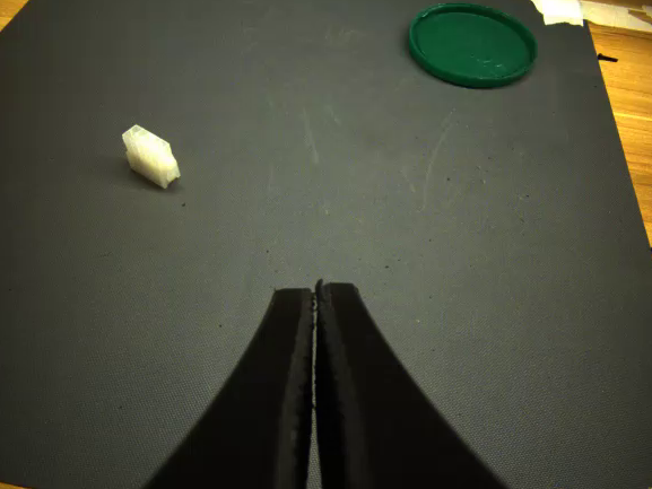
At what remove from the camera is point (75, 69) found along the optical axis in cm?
39.9

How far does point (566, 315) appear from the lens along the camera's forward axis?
31.6 cm

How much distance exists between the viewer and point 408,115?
1.288ft

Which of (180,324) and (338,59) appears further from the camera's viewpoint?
(338,59)

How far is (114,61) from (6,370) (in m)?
0.20

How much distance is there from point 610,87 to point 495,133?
0.293 ft

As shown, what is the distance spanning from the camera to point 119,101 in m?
0.39

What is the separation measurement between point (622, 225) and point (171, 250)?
224 millimetres

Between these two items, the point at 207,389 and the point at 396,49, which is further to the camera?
the point at 396,49

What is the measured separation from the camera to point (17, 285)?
12.13 inches

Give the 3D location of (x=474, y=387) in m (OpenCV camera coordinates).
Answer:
(0.062, 0.060, 0.292)

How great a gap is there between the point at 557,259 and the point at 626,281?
0.03 m

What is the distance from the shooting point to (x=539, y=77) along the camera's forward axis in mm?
423

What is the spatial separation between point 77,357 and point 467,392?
6.47 inches

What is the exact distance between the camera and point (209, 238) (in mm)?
331

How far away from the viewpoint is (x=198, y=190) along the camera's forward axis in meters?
0.35

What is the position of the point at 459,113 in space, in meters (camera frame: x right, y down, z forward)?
(0.077, -0.075, 0.397)

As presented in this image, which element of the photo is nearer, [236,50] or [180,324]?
[180,324]

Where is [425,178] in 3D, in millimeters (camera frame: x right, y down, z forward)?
(52, -35, 363)

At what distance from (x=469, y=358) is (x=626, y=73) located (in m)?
0.24

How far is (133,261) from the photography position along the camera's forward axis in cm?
32.0
